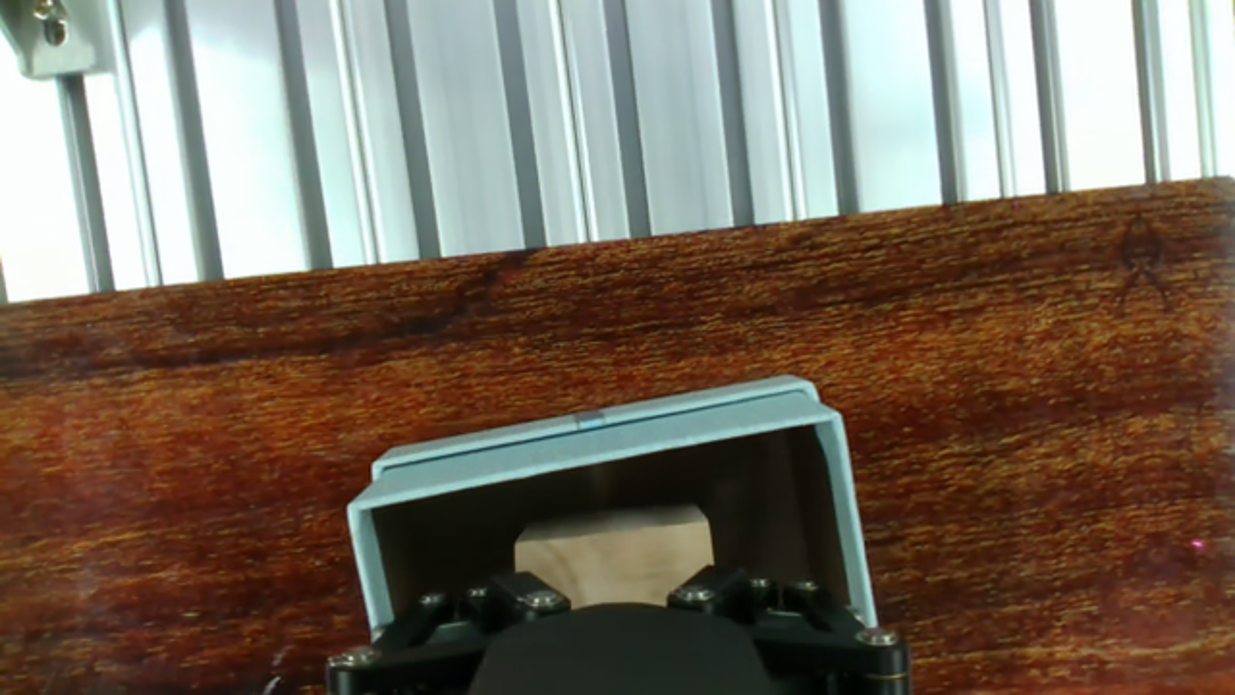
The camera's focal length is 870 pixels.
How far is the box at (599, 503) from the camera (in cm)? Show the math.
Actual size ≈ 15.0 cm
Endpoints: (350, 506), (855, 500)
Size in pixels = √((855 − 350)² + (506 − 500)²) = 505 px
Distance from the camera = focal length × actual size / size in pixels = 870 × 15.0 / 505 = 25.8 cm
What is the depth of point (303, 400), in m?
0.331
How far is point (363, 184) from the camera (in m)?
0.329
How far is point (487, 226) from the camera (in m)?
0.331
